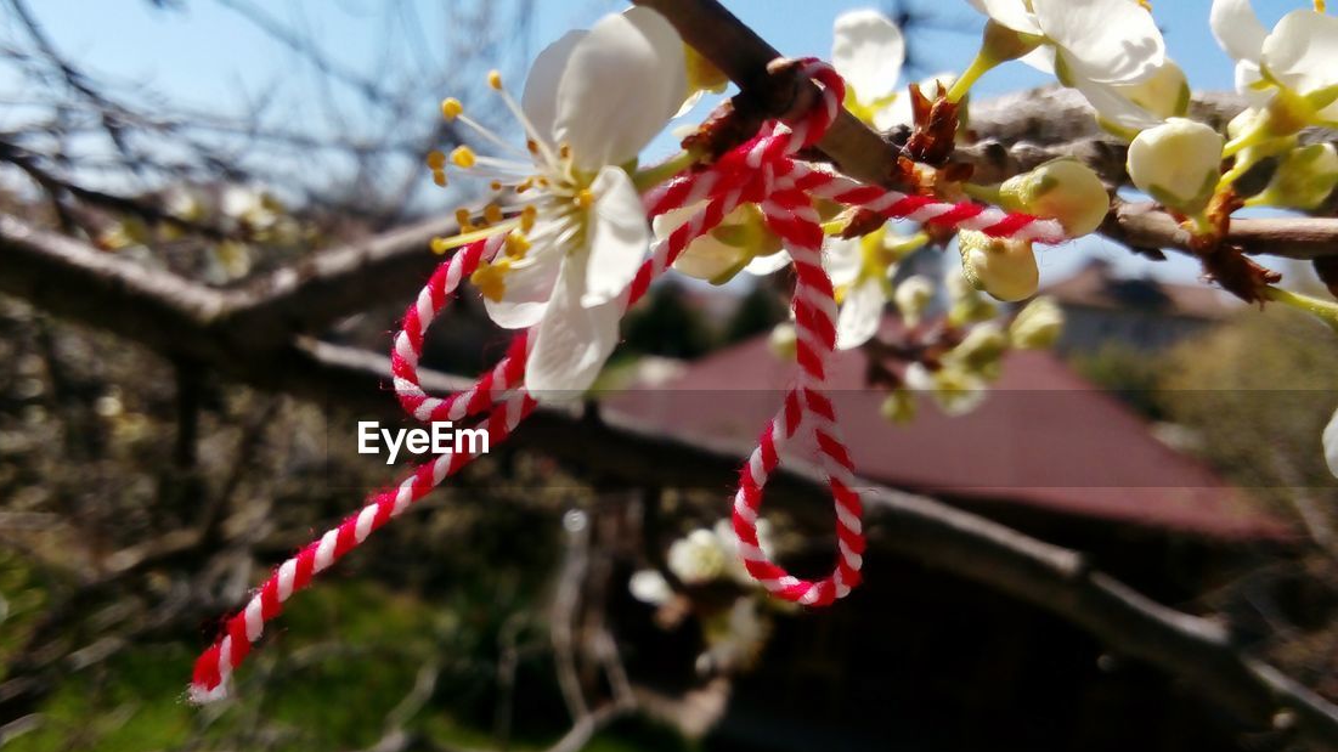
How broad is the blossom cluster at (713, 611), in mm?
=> Close to 32 mm.
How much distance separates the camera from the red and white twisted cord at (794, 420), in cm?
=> That's 10.7 cm.
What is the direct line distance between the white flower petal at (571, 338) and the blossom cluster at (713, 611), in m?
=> That's roughly 0.185 m.
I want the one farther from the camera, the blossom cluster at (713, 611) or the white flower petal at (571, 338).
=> I think the blossom cluster.
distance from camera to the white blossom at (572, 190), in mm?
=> Roughly 107 mm.
